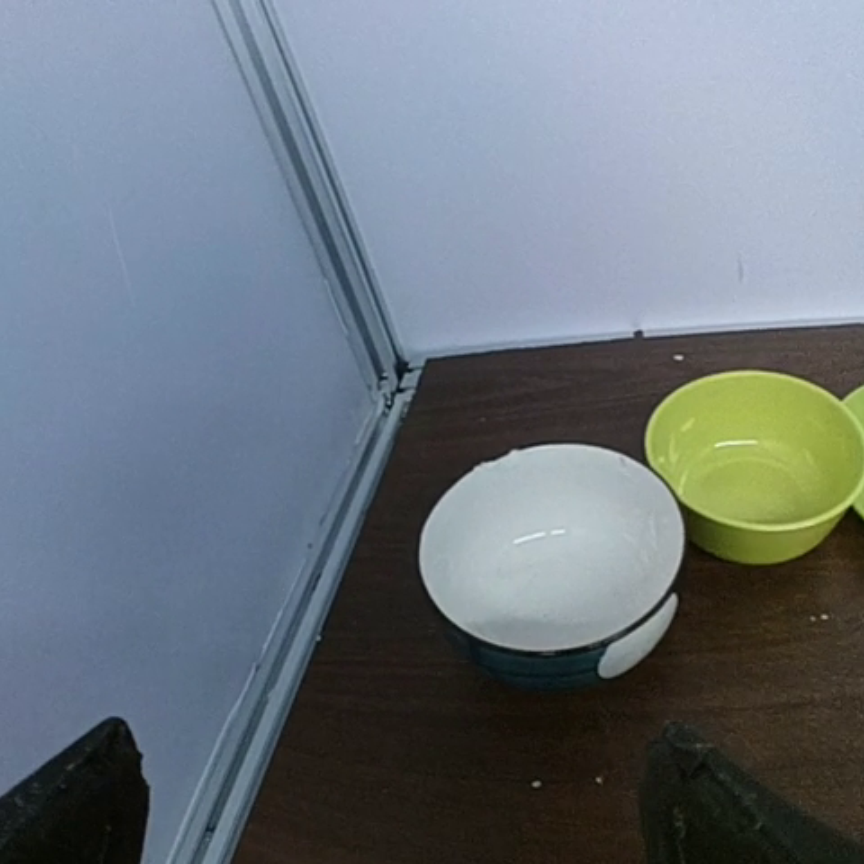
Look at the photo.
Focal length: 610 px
Is the blue bowl @ (553, 549) to the right or left of the gripper in the image? Right.
If the goal is clearance from the green bowl @ (760, 454), is the correct sideways move for the gripper right or left? Left.
